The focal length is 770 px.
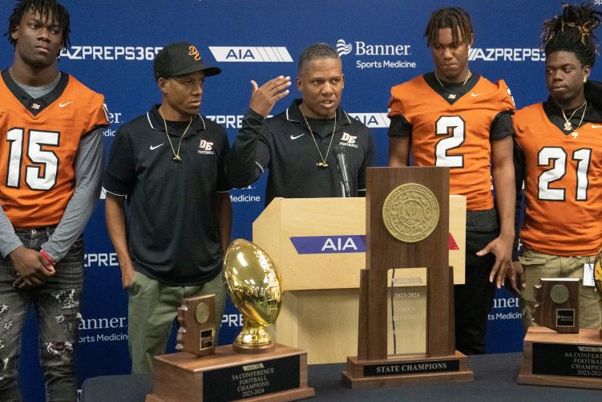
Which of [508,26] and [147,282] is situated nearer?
[147,282]

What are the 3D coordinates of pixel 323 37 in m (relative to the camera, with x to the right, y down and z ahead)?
(0.10, -0.70, 3.31)

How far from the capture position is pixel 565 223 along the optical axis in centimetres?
265

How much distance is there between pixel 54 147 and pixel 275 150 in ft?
2.31

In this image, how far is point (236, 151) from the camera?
7.26 ft

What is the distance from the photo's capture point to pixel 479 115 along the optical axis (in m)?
2.57

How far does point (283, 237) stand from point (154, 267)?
0.74m

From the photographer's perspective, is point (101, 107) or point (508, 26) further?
point (508, 26)

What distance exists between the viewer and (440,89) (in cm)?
262

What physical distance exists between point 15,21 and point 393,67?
158 centimetres

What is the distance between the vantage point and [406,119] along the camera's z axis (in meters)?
2.62

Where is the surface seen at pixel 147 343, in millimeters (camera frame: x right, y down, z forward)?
(-489, 453, 2425)

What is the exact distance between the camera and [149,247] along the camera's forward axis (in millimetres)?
2404

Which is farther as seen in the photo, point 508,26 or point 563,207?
point 508,26

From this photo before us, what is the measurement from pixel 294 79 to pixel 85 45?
2.87ft

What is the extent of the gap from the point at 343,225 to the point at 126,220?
1079 millimetres

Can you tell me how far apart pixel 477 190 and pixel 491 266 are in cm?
27

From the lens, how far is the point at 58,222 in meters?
2.46

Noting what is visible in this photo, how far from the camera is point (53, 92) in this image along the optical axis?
8.10 ft

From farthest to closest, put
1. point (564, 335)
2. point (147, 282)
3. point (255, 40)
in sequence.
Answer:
1. point (255, 40)
2. point (147, 282)
3. point (564, 335)

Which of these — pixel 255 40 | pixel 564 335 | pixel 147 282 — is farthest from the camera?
pixel 255 40

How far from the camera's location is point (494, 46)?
344 centimetres

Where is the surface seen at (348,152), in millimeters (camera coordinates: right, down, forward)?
(153, -158, 2484)
